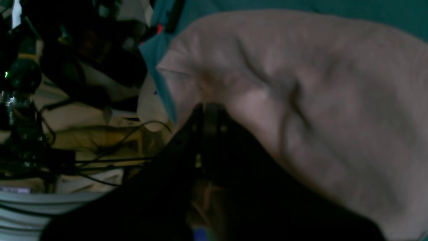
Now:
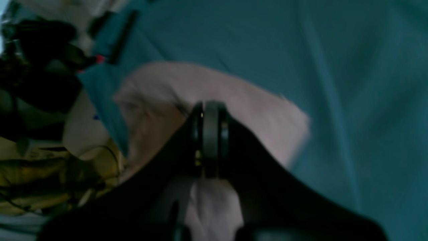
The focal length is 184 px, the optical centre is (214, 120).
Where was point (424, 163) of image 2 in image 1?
out of view
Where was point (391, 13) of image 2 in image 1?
out of view
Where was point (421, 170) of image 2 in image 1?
out of view
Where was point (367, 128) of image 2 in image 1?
out of view
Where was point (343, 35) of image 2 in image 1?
out of view
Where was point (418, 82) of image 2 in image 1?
out of view
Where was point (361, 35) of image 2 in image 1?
out of view
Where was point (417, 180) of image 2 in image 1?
out of view
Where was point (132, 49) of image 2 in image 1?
[188, 15]
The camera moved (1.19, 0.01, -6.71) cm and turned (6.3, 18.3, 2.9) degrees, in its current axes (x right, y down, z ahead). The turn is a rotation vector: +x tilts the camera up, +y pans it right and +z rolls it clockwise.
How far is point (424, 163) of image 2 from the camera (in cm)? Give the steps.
Same point in image 1: out of view, so can't triangulate
Depth ≈ 12.4 cm
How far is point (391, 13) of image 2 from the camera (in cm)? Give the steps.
Same point in image 1: out of view, so can't triangulate
Depth ≈ 16.1 cm
